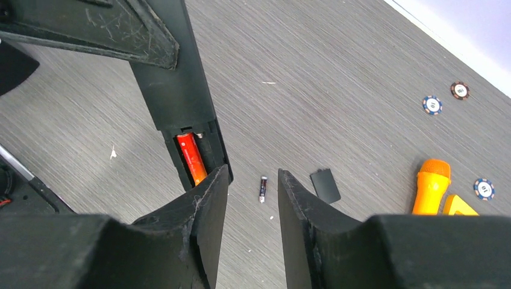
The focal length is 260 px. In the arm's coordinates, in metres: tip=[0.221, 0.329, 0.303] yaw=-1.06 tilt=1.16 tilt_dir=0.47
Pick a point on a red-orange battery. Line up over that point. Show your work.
Red-orange battery: at (185, 138)
Spot straight below the gripper: (237, 203)
Offset right in the picture ≈ -0.042 m
Offset up in the picture ≈ 0.025 m
Picture right, in the arm's axes = (cos(yaw), sin(yaw)) = (cos(-1.06), sin(-1.06)) = (0.489, -0.872)
Picture up, in the arm's axes = (-sin(yaw), cos(yaw)) = (0.872, 0.489)
Move = offset right × picture right + offset up × picture up = -0.042 × (0.489, -0.872) + 0.025 × (0.872, 0.489) = (0.001, 0.049) m
Goal = tip + move = (0.221, 0.329) + (0.001, 0.049) = (0.222, 0.378) m
Distance to move = √(0.001² + 0.049²) = 0.049 m
Lined up to begin with (within 0.02 m)? 0.049 ≥ 0.02, so no
